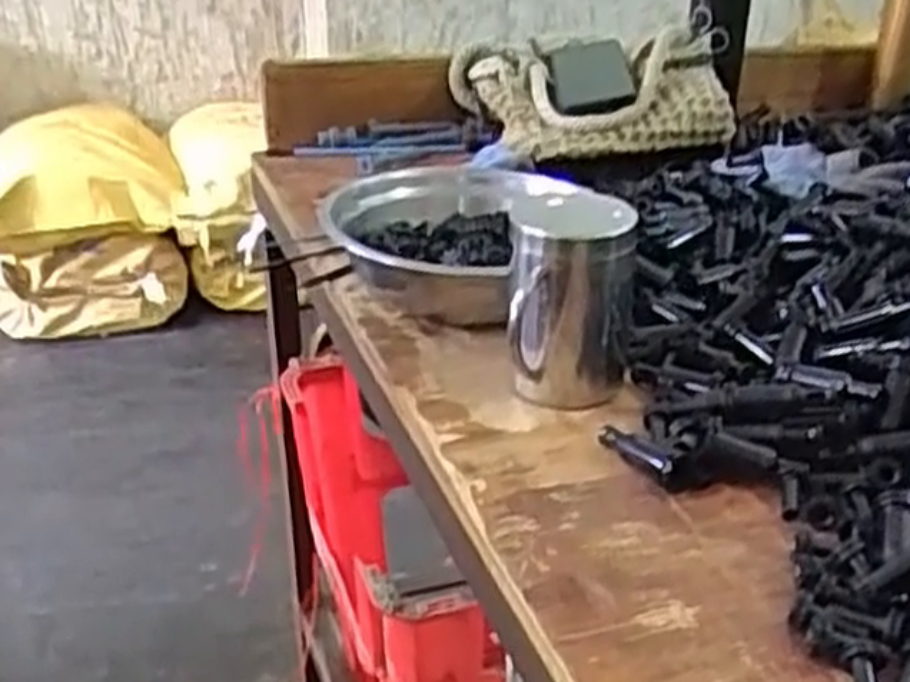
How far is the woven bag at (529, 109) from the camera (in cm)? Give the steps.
Opposite edges: (461, 108), (723, 84)
Real size ≈ 26.2 cm
Apparent size = √((723 - 461)² + (108 - 84)²) = 263 px
Focal length ≈ 1120 px
Depth = focal length × real size / apparent size = 1120 × 26.2 / 263 = 111.6 cm
